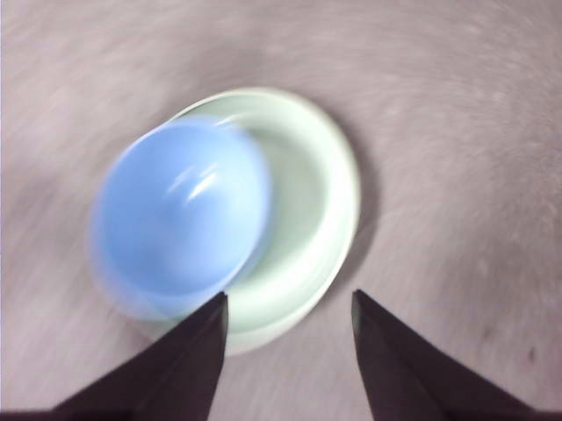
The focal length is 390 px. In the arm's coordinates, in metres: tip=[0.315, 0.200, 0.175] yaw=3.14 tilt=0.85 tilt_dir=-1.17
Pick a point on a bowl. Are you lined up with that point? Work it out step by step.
Bowl: at (179, 216)
Going straight down, the gripper lands at: (381, 339)
Gap right in the image ≈ -0.147 m
Gap up in the image ≈ 0.095 m
Image right, in the arm's axes = (cos(yaw), sin(yaw)) = (cos(3.14), sin(3.14)) = (-1.000, 0.002)
Image up, in the arm's axes = (-sin(yaw), cos(yaw)) = (-0.002, -1.000)
Move = gap right × image right + gap up × image up = -0.147 × (-1.000, 0.002) + 0.095 × (-0.002, -1.000) = (0.147, -0.095) m
New position = tip + move = (0.315, 0.200) + (0.147, -0.095) = (0.462, 0.105) m
Length of the move = √(0.147² + (-0.095)²) = 0.175 m
Lined up (within 0.02 m)? 0.175 ≥ 0.02, so no
